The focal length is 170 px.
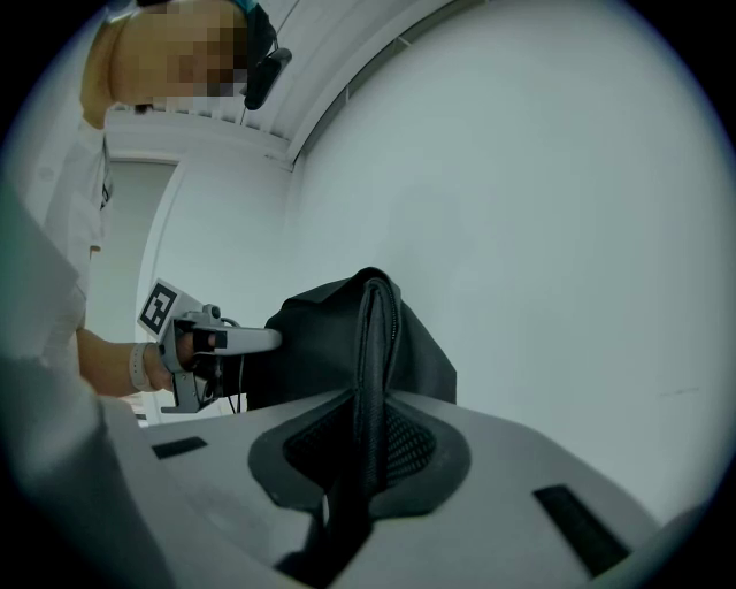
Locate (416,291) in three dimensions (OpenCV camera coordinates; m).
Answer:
(0.115, -0.008, 0.411)

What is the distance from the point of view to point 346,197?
2.252 ft

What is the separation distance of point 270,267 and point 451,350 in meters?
1.215

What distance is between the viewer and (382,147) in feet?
1.760

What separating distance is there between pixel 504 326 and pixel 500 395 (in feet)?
0.421

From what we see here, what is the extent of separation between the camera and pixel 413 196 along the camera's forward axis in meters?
0.432

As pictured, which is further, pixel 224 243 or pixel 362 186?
pixel 224 243

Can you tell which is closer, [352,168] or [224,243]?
[352,168]

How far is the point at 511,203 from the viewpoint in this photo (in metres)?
0.252

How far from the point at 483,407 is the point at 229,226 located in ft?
5.042

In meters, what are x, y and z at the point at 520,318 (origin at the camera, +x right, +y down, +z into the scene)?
(0.259, 0.040, 0.241)

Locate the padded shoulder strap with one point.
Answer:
(374, 335)

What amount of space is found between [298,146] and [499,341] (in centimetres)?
178.9

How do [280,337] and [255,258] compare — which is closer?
[280,337]

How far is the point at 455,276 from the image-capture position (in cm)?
33.9

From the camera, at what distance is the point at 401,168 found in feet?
1.524

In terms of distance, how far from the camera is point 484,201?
11.52 inches

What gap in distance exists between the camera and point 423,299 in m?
0.395
